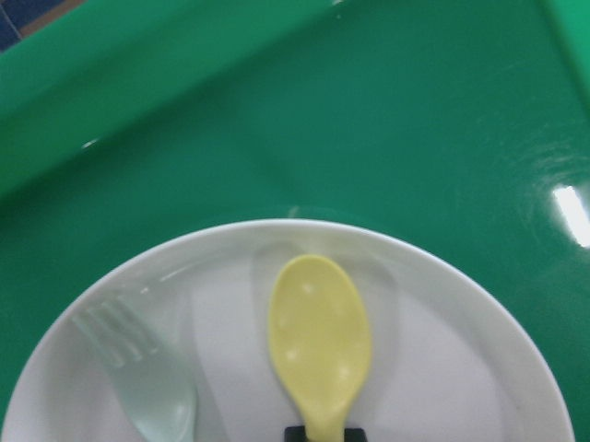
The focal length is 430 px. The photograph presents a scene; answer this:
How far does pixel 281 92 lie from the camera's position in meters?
0.141

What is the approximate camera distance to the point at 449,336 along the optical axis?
0.481 ft

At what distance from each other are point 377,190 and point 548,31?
0.074 meters

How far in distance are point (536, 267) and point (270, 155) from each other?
0.100 meters

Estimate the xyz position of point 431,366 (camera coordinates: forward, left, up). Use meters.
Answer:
(0.148, -0.047, -0.050)

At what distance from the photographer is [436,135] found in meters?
0.143

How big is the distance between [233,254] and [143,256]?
0.028 meters

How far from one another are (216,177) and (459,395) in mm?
113

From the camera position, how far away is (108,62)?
0.114m

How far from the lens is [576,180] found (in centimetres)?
14.4

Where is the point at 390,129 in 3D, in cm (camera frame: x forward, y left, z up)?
(14.2, -3.2, 3.1)

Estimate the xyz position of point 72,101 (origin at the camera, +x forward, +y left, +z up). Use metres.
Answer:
(0.121, 0.063, 0.035)

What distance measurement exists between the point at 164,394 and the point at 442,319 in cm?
9.8

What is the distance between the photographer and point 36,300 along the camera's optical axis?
15.0 centimetres

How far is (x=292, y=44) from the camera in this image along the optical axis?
0.455 feet

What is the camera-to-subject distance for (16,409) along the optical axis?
13.3 cm

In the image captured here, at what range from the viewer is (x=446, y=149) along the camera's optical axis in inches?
5.64

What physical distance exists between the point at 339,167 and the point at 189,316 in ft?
0.235
